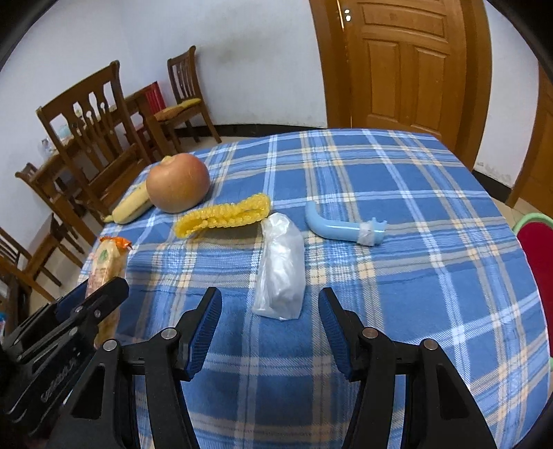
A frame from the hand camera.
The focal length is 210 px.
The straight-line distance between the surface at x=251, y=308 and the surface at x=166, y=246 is 11.6 centimeters.
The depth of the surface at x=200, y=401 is 10.5 centimeters.
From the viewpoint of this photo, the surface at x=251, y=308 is 14.0 centimeters away.
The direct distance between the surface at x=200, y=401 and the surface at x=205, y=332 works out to 7.1 centimeters.
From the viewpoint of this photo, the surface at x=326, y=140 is 28.4 centimeters away.
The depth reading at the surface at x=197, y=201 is 22.6 centimeters.
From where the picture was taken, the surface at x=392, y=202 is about 18.6 centimeters away.
